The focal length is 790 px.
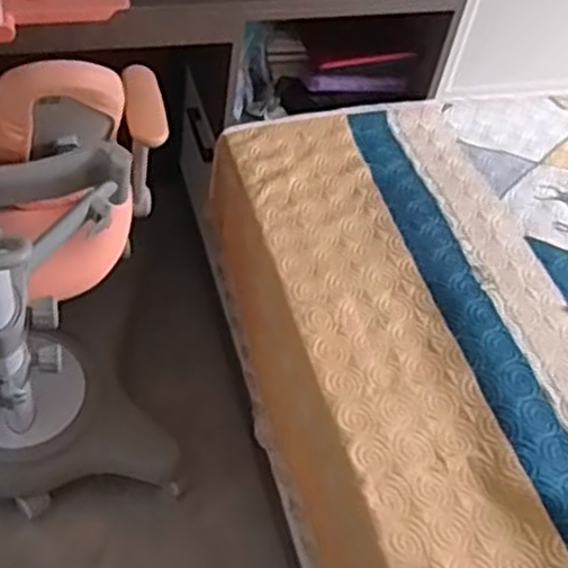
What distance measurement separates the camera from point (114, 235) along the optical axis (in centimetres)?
126.9

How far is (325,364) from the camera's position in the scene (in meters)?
1.21

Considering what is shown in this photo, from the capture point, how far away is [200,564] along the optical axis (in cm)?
144.5

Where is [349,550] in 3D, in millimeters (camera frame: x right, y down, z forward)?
(83, 357, 1134)

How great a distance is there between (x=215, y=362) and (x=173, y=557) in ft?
1.26

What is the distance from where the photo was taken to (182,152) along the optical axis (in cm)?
185.1

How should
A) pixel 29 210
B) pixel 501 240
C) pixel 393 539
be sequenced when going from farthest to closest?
1. pixel 501 240
2. pixel 29 210
3. pixel 393 539

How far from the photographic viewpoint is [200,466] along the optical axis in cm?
154.5

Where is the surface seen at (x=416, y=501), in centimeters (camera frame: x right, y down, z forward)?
(16.6, 27.6, 108.3)

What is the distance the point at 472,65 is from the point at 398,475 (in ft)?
2.87

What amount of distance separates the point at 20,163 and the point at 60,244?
132 mm

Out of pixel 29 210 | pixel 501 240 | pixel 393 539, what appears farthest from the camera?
pixel 501 240

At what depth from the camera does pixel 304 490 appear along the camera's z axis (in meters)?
1.28

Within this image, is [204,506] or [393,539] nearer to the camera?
[393,539]

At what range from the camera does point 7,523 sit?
1406 millimetres

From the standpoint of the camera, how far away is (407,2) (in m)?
1.48

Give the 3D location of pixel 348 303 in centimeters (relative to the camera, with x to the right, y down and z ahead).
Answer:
(9.8, 2.7, 129.3)

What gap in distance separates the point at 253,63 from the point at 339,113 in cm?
20.2

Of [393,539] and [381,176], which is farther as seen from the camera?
[381,176]

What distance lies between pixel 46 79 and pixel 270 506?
0.89 meters

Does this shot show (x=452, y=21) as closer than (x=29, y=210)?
No

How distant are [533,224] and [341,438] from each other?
1.842 ft

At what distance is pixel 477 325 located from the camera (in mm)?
1267
